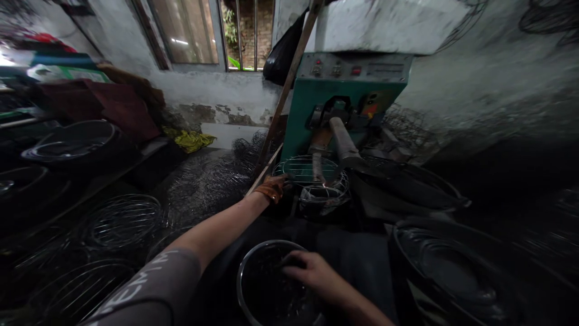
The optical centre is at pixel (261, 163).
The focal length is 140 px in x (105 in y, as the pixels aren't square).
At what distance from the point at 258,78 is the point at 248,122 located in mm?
498

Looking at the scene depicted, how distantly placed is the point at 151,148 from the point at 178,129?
2.276ft

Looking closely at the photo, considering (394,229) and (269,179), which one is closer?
(269,179)

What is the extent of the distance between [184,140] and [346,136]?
1525 millimetres

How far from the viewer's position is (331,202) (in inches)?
35.33

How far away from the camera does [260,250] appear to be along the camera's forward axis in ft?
1.219

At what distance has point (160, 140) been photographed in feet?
4.190

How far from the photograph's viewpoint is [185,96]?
52.28 inches

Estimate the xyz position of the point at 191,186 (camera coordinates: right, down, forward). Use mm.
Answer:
(-584, 259, 1183)

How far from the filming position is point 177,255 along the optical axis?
0.723 feet

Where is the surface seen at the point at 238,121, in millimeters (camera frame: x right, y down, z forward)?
(-243, -580, 1461)

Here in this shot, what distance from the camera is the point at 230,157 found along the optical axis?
157.0 centimetres

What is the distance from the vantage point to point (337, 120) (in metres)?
0.470

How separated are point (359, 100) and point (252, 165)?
72.9 cm

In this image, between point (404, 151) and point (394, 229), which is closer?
point (404, 151)

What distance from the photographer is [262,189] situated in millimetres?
357

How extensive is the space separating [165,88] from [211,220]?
165.0cm

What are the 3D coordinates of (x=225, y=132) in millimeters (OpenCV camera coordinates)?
(-399, -458, 1564)

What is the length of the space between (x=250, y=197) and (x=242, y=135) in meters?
1.288

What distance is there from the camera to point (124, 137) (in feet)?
2.932
